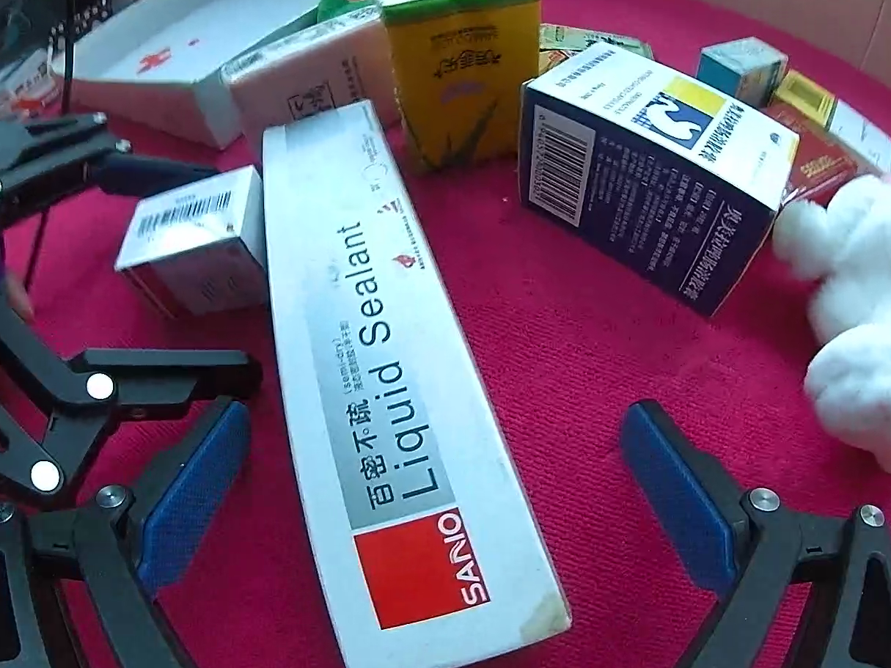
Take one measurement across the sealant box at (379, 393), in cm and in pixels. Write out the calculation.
Actual size ≈ 4.4 cm
Opposite edges: (286, 425), (474, 362)
Apparent size = √((474 − 286)² + (425 − 362)²) = 198 px
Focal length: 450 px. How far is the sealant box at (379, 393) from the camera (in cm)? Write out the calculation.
Distance from the camera = focal length × actual size / apparent size = 450 × 4.4 / 198 = 10.0 cm
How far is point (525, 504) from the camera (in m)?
0.078
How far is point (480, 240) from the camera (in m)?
0.153
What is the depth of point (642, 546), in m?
0.093
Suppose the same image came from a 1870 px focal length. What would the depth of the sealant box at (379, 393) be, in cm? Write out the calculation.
Distance from the camera = focal length × actual size / apparent size = 1870 × 4.4 / 198 = 41.6 cm
